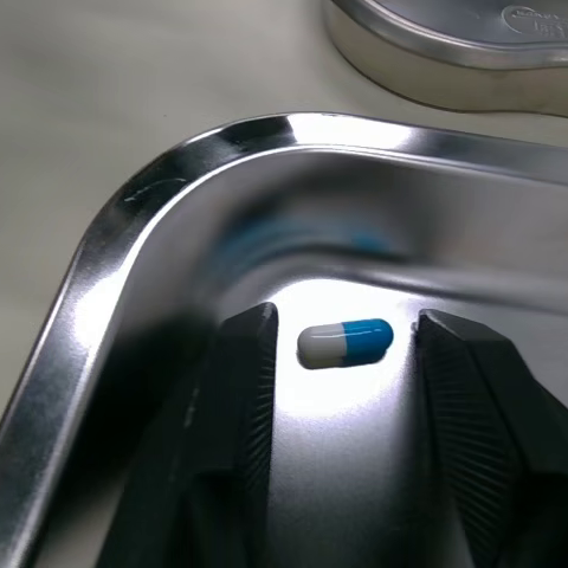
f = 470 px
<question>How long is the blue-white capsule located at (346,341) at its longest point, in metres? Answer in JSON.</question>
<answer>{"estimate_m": 0.021}</answer>
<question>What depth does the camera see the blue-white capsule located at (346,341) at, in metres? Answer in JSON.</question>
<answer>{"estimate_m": 0.104}</answer>
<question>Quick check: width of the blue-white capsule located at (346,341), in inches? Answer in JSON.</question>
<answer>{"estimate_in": 0.4}</answer>
